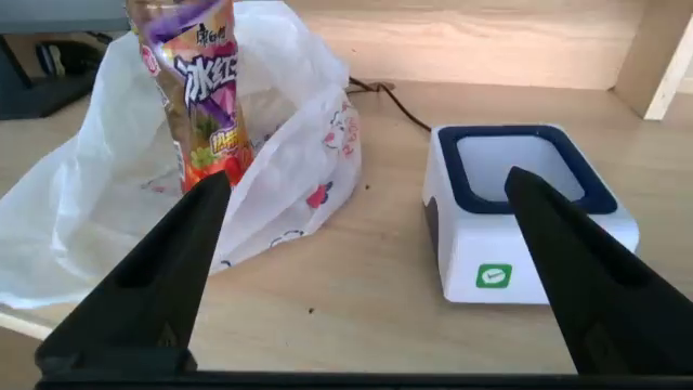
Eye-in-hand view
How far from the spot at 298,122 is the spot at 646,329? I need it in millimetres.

About 235 millimeters.

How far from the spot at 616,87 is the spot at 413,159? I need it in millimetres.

About 348 millimeters.

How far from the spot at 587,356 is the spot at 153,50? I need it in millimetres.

About 253 millimeters.

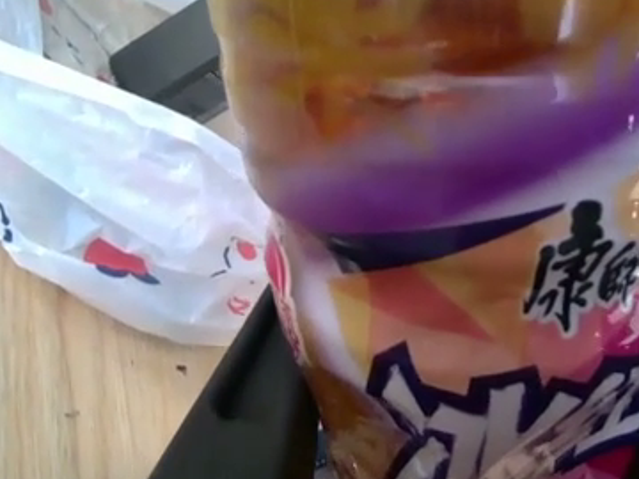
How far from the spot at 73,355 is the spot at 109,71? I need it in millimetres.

About 192 millimeters.

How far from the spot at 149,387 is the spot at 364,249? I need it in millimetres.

About 202 millimeters.

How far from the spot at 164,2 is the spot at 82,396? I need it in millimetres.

About 284 millimeters.

